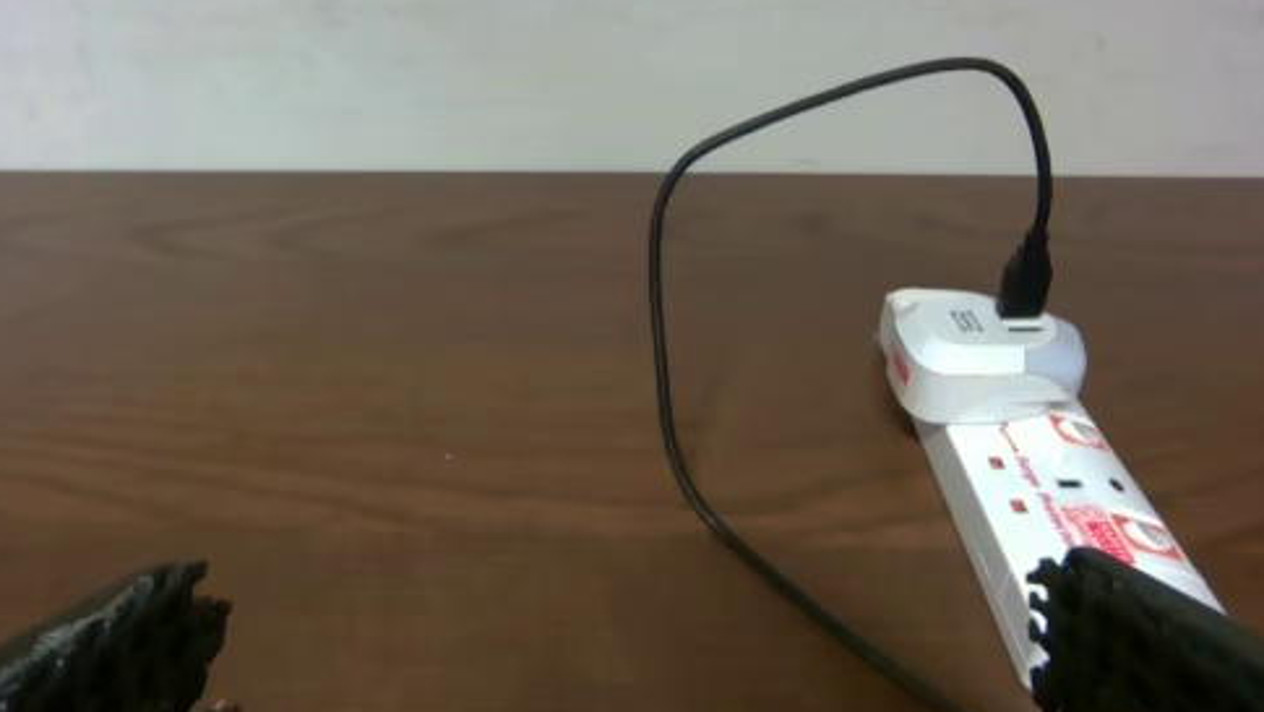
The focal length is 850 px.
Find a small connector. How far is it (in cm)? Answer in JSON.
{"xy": [1025, 280], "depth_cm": 33.0}
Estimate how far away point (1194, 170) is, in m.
0.582
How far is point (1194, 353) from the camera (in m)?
0.408
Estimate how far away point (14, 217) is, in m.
0.575
